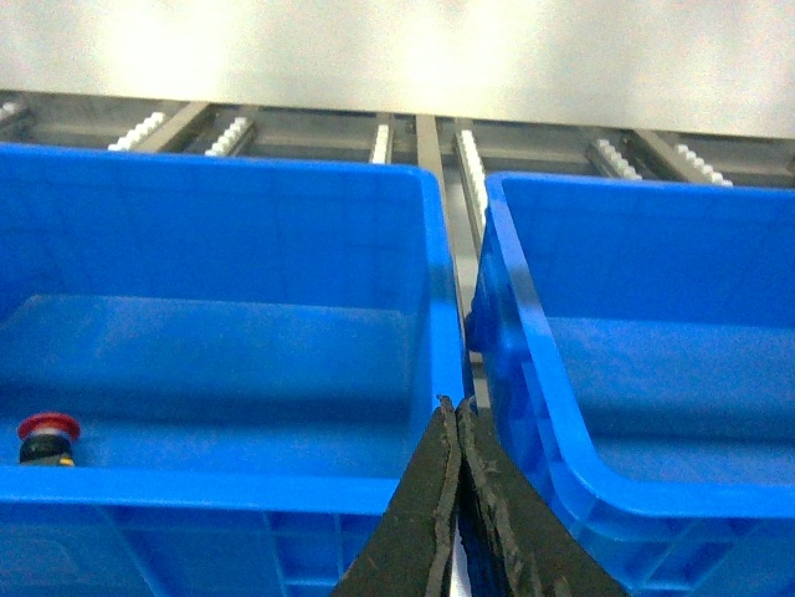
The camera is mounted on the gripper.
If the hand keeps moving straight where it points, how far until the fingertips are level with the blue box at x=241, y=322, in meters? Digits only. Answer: 0.349
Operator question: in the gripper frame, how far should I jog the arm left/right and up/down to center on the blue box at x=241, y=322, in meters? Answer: 0.180 left, 0.190 down
